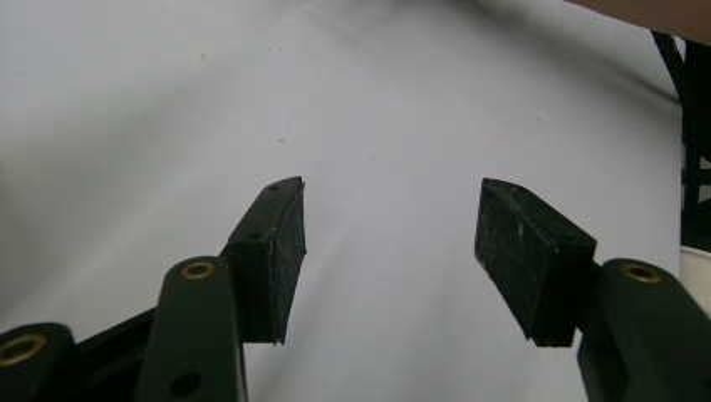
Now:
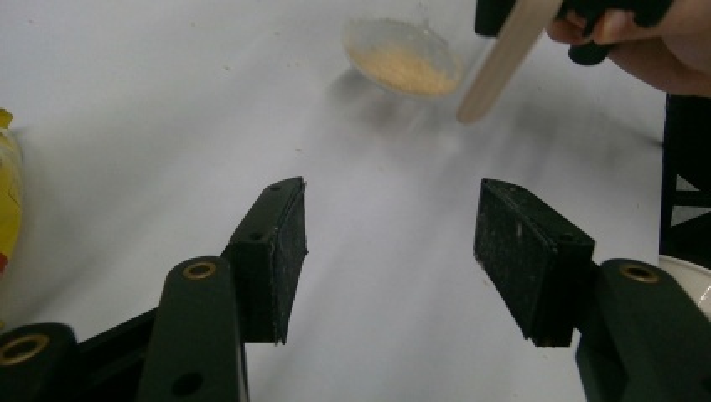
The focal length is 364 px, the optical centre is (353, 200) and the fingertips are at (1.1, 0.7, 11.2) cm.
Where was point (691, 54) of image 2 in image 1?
out of view
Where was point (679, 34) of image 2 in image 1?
out of view
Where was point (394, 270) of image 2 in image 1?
[392, 267]
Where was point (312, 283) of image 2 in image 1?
[310, 281]
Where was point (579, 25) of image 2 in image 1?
out of view
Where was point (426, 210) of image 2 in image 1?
[423, 201]
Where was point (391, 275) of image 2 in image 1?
[389, 272]
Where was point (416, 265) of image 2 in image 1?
[415, 261]
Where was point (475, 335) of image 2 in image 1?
[481, 333]
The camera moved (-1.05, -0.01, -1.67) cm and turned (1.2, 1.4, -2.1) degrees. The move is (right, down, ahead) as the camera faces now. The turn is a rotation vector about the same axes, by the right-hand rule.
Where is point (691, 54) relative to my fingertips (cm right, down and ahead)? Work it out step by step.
Match in image 1: out of view, so can't triangulate
Depth ~ 19.9 cm
Right of the camera = (x - centre x) * depth / focal length = (691 - 353) * 19.9 / 364 = 18.5 cm
Down from the camera = (y - centre y) * depth / focal length = (54 - 200) * 19.9 / 364 = -8.0 cm
Offset = (right, down, depth) - fingertips = (18.5, -8.0, 19.9) - (1.1, 0.7, 11.2) = (17.4, -8.7, 8.7) cm
Between the fingers? no
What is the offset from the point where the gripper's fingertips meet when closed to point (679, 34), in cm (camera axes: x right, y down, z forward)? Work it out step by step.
Match in image 1: out of view, so can't triangulate
Depth ~ 19.1 cm
Right of the camera ~ 17.3 cm
Down from the camera ~ -8.8 cm
Offset = (right, down, depth) - fingertips = (17.3, -8.8, 19.1) - (1.1, 0.7, 11.2) = (16.2, -9.5, 7.9) cm
Between the fingers? no
